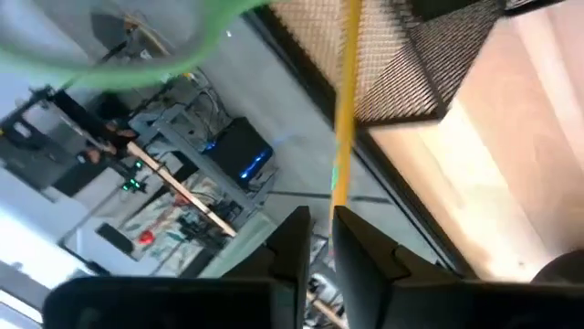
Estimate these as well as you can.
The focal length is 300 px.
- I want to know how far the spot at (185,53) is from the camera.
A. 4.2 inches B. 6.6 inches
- A.
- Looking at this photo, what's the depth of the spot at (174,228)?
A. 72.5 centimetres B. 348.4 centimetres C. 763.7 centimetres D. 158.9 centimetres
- B.
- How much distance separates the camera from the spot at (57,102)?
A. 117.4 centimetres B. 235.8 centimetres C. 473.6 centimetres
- B.
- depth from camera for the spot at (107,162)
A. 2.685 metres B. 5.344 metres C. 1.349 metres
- A.
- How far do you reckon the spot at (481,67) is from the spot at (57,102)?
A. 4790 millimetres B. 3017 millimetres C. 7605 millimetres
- B.
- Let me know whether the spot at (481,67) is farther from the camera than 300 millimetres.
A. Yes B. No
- B.
